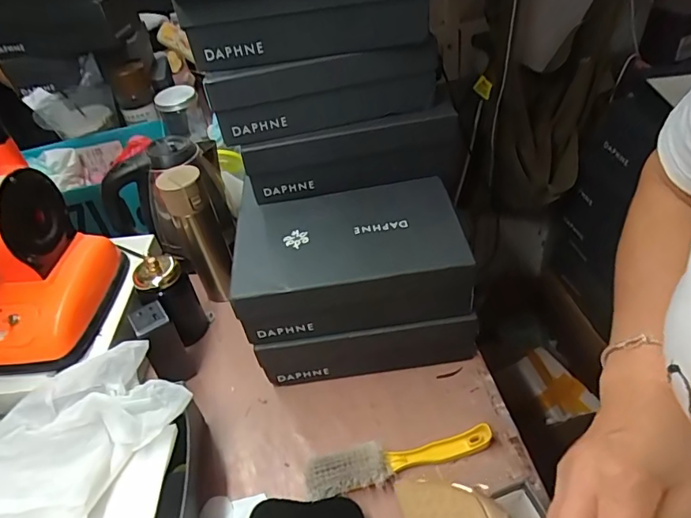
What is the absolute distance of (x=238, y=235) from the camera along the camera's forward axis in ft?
2.20

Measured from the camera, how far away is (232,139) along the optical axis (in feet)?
2.16

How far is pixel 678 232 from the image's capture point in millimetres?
364

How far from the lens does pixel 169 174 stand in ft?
2.33

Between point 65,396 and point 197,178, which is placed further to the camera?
point 197,178

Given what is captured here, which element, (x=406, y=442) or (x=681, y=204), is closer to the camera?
(x=681, y=204)

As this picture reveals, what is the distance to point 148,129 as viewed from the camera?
106.2 cm

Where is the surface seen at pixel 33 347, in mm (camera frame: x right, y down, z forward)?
(-389, 110, 612)

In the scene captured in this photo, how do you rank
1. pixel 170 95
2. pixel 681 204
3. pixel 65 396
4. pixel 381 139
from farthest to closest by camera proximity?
1. pixel 170 95
2. pixel 381 139
3. pixel 65 396
4. pixel 681 204

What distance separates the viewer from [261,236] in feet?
2.15

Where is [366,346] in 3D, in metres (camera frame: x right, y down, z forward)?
(0.028, 0.118, 0.664)

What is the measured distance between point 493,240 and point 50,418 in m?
0.79

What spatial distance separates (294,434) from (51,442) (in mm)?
282

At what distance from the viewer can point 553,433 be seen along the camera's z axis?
892 mm

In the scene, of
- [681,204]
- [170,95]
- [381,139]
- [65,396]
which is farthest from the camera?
[170,95]

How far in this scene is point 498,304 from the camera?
1.21m

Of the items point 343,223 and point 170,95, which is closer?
point 343,223

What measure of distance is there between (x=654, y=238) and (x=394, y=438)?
39.1cm

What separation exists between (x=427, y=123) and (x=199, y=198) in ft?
1.11

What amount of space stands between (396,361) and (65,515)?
1.386 ft

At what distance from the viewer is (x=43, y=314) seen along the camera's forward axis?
0.61 metres

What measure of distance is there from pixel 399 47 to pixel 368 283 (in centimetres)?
29.7

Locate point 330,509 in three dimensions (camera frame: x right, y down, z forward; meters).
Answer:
(-0.017, 0.282, 0.551)
